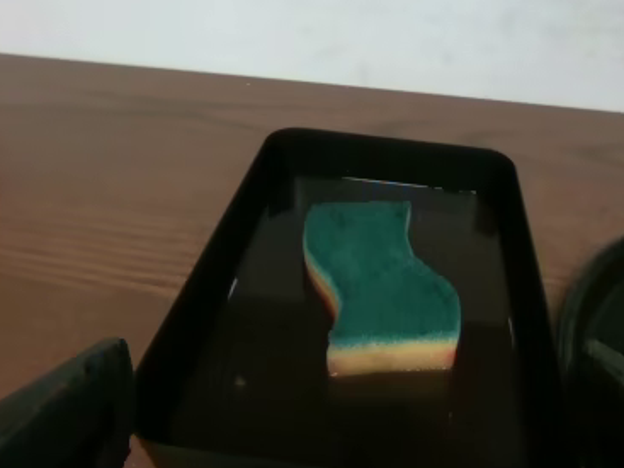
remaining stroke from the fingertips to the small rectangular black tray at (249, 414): 118 mm
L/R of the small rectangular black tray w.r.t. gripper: Left
